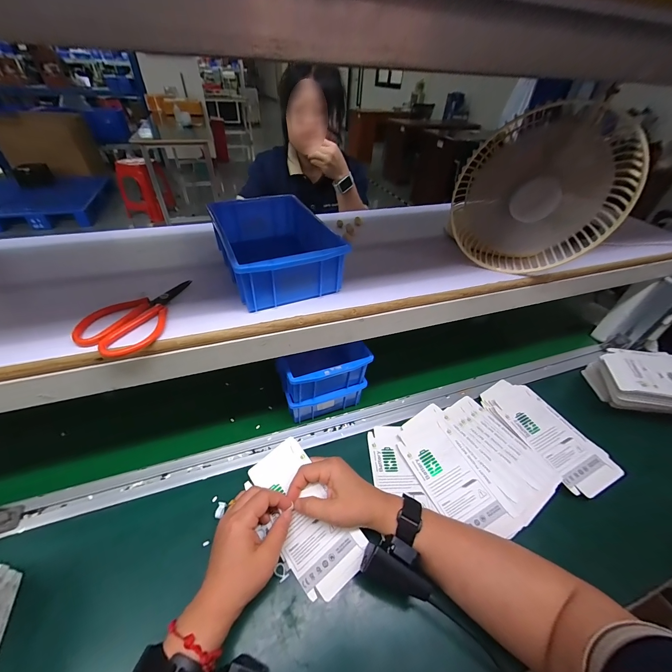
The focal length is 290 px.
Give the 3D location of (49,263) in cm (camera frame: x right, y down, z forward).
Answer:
(-41.6, -10.4, 41.9)

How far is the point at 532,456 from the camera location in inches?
17.67

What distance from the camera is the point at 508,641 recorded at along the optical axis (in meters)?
0.287

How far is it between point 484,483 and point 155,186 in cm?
273.0

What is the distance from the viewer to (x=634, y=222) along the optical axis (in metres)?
0.638

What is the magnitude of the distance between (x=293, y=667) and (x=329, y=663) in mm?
35

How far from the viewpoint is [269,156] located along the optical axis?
88.7cm

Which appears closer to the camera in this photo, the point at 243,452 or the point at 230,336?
the point at 230,336

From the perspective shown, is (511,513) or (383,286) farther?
(383,286)

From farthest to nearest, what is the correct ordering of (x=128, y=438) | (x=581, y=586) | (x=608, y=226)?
(x=128, y=438)
(x=608, y=226)
(x=581, y=586)

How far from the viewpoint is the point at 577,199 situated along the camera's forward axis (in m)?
0.393

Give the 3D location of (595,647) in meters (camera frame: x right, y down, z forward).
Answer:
(0.203, 0.245, 0.229)

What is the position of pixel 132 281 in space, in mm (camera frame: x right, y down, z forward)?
(-352, -94, 501)

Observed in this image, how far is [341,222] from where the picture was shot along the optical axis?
1.723 ft

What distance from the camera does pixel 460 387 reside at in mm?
565

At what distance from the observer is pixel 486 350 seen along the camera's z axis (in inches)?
43.74

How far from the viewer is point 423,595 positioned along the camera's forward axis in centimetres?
29.9

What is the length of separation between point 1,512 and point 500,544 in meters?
0.602

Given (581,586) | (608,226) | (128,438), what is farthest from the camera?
(128,438)

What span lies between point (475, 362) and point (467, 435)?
0.783 m

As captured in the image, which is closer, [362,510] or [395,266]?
[362,510]

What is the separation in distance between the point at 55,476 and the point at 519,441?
72.1cm

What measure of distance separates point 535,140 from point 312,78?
643 mm
